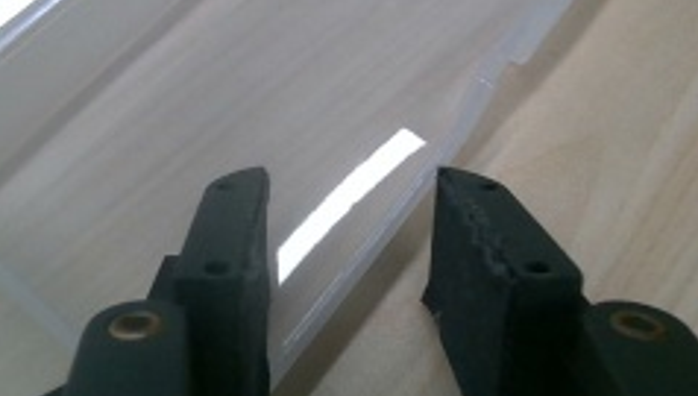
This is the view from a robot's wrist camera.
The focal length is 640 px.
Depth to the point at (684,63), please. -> About 138 mm
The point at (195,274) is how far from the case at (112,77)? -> About 73 mm
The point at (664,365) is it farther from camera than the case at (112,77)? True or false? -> False
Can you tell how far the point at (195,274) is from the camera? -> About 70 mm
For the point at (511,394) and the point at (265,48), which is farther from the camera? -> The point at (265,48)
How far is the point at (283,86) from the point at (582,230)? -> About 63 mm
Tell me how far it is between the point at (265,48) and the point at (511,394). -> About 87 mm
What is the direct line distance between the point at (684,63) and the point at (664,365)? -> About 94 mm
